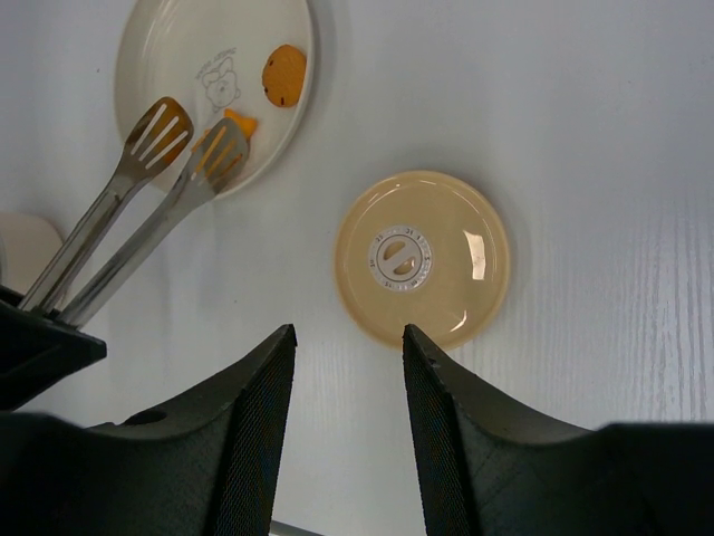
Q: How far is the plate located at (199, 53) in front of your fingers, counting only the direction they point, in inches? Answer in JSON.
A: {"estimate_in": 11.4}
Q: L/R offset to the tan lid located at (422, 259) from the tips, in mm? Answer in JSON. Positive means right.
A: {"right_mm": 45}
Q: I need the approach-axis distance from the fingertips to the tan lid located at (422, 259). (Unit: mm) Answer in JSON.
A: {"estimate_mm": 103}
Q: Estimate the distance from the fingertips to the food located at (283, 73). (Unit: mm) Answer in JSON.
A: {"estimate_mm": 239}
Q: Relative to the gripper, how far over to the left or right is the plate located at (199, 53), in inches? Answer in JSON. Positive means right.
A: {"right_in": -5.0}
